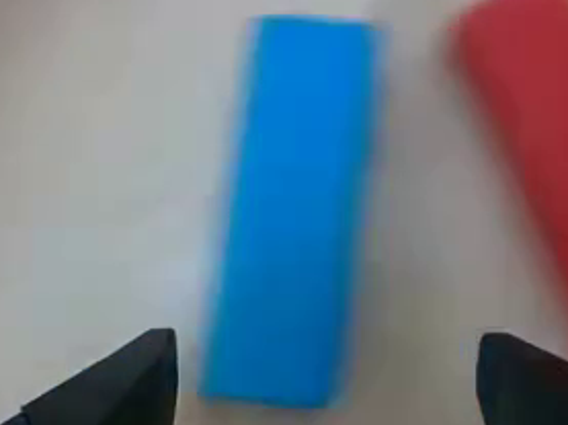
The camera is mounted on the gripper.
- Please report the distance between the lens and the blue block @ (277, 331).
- 12.3 centimeters.
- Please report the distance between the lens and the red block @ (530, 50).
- 12.9 centimeters.
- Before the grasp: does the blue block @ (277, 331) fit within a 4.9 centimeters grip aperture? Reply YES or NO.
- YES.
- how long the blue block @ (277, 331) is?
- 7.4 centimeters.
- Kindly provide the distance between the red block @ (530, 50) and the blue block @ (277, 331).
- 7.3 centimeters.
